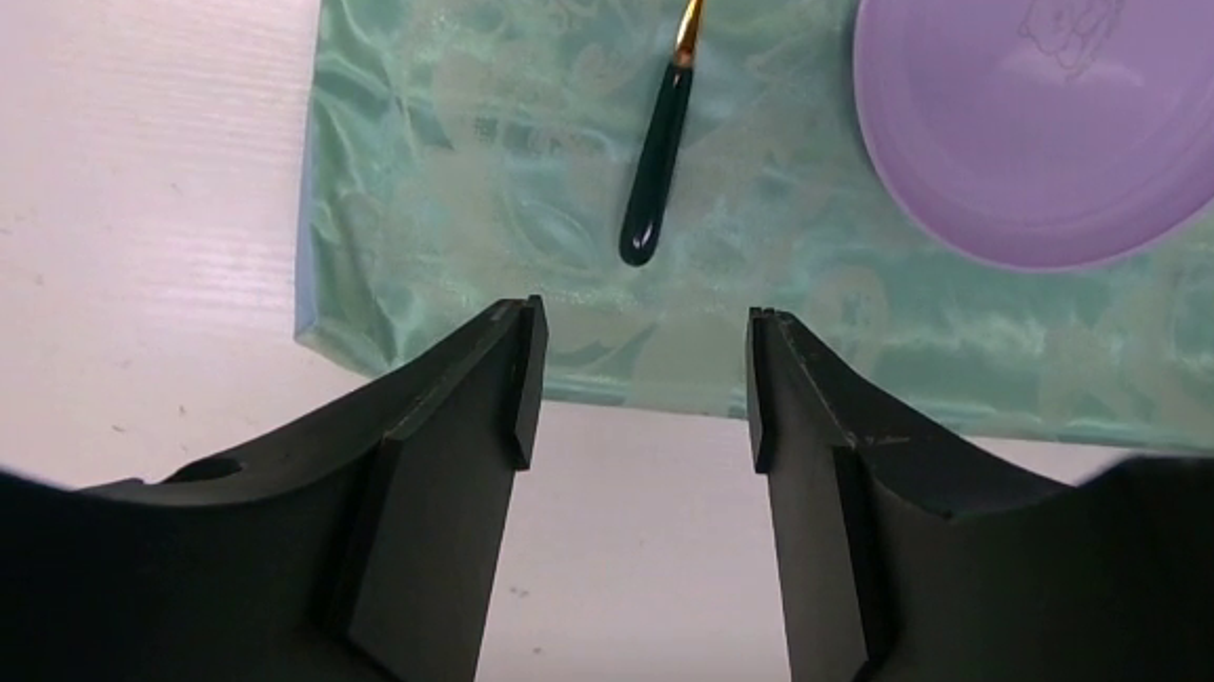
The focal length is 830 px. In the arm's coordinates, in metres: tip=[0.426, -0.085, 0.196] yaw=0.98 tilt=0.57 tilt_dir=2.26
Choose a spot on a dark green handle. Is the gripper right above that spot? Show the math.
Dark green handle: at (661, 150)
Spot straight below the gripper: (573, 120)
Offset right in the picture: about 0.033 m
Offset up in the picture: about -0.012 m
Picture right, in the arm's axes = (cos(yaw), sin(yaw)) = (cos(0.98), sin(0.98)) = (0.557, 0.830)
Picture up, in the arm's axes = (-sin(yaw), cos(yaw)) = (-0.830, 0.557)
Move = offset right * picture right + offset up * picture up = 0.033 * (0.557, 0.830) + (-0.012) * (-0.830, 0.557) = (0.028, 0.021) m
New position = tip + move = (0.426, -0.085) + (0.028, 0.021) = (0.454, -0.064) m
Length of the move = sqrt(0.028^2 + 0.021^2) = 0.035 m
Lined up (within 0.02 m)? 0.035 >= 0.02, so no
